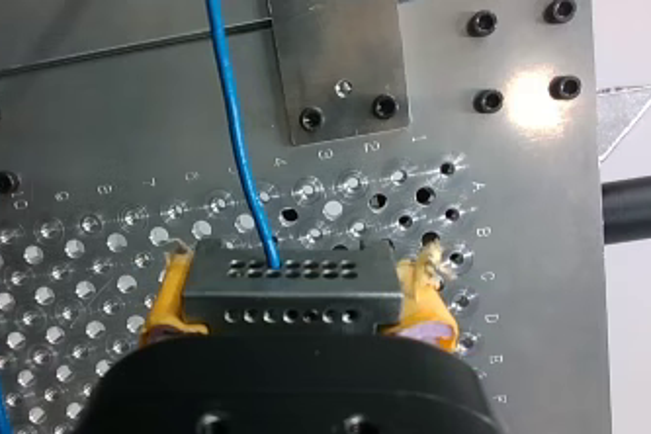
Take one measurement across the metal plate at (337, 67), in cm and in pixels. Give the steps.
Actual size ≈ 5.0 cm
Edge pixels: (280, 73), (400, 61)
Apparent size = √((400 - 280)² + (73 - 61)²) = 121 px
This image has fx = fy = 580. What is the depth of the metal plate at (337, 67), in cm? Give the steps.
Distance = focal length · actual size / apparent size = 580 · 5.0 / 121 = 24.0 cm
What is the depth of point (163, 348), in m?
0.086
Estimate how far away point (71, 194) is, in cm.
26.6
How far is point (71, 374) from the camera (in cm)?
28.8
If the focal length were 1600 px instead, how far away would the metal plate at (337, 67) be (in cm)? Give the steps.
Distance = focal length · actual size / apparent size = 1600 · 5.0 / 121 = 66.1 cm
